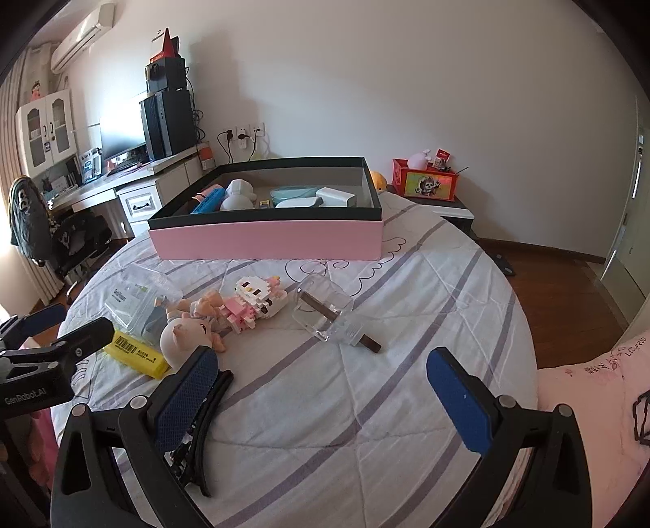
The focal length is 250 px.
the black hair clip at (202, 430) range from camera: 12.2 centimeters
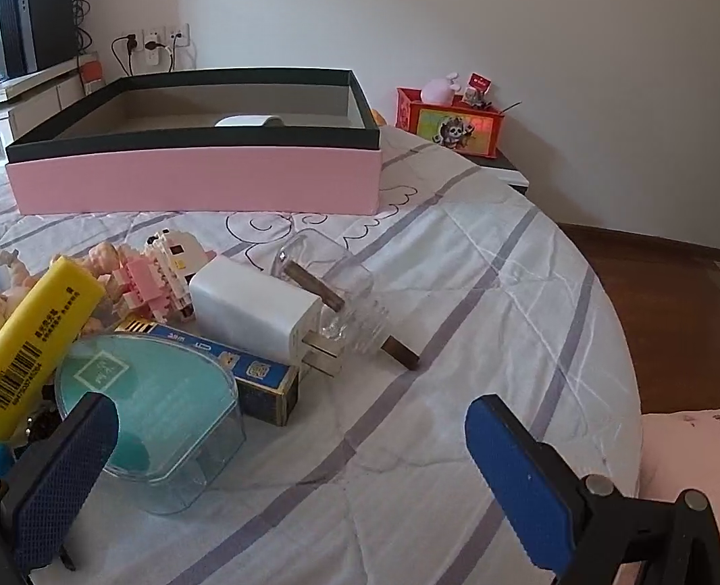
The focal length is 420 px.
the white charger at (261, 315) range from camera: 14.6 centimeters
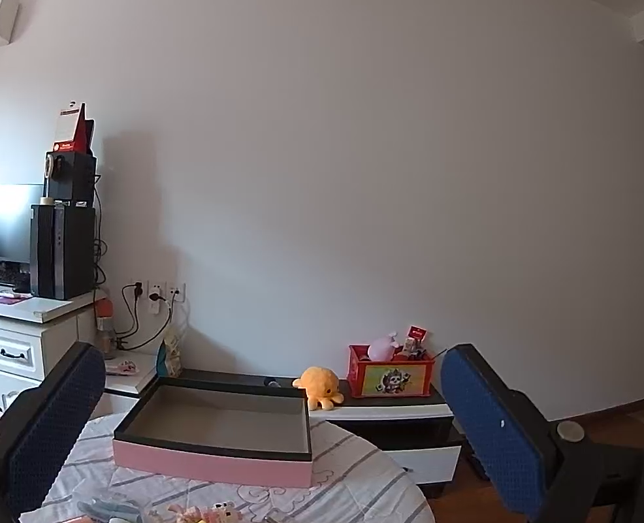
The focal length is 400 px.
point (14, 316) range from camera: 107.5 centimeters
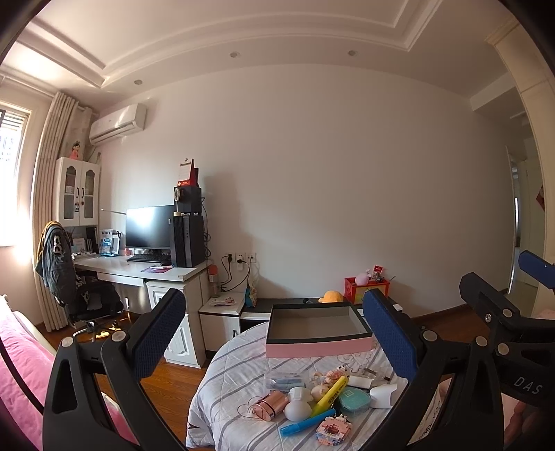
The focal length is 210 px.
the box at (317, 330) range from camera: 60.8 centimeters
